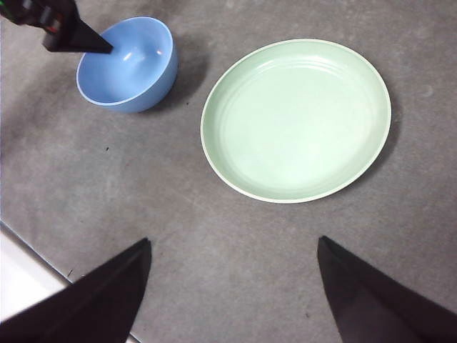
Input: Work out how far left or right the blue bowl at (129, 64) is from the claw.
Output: 147 mm left
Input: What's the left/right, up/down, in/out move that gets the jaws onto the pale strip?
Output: 249 mm left, 182 mm down and 209 mm forward
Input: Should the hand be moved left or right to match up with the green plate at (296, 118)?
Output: right
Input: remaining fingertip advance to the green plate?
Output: 258 mm
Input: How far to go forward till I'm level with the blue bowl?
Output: 374 mm
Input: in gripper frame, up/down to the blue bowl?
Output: 46 mm up
